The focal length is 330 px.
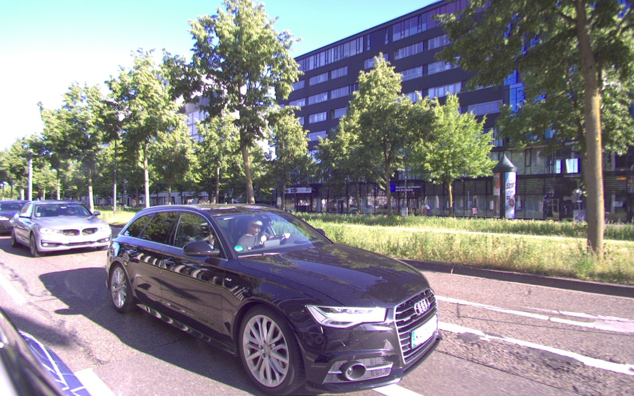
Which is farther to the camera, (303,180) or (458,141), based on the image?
(303,180)

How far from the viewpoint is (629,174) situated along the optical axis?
105 ft

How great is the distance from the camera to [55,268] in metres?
7.43

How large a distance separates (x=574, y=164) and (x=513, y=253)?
123 feet

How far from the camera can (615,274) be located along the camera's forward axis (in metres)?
5.62

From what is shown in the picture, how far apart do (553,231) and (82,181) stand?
77.0 meters

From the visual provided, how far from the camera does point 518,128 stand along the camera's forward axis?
1516cm

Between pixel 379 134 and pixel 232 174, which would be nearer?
pixel 379 134

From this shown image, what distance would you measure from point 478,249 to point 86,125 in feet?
89.0

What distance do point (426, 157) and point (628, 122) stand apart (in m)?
15.2

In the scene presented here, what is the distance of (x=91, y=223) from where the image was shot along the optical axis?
9.57 metres

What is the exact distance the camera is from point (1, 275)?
676 centimetres

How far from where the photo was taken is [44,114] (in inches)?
895

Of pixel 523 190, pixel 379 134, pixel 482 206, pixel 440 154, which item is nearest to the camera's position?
pixel 379 134

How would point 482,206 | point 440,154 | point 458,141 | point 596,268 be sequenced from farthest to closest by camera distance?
1. point 482,206
2. point 440,154
3. point 458,141
4. point 596,268

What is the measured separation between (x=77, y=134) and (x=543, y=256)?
2920cm

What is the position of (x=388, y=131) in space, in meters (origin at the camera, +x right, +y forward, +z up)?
(4.83, 20.92, 4.04)

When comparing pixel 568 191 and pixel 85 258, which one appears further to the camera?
pixel 568 191

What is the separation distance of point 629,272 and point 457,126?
2541 centimetres

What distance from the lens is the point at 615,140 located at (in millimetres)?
13133

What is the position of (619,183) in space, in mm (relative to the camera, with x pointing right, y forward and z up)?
(34147, 36521, 1416)

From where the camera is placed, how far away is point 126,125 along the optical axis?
18919mm

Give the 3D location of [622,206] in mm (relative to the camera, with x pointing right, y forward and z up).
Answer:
(30555, 32465, -898)
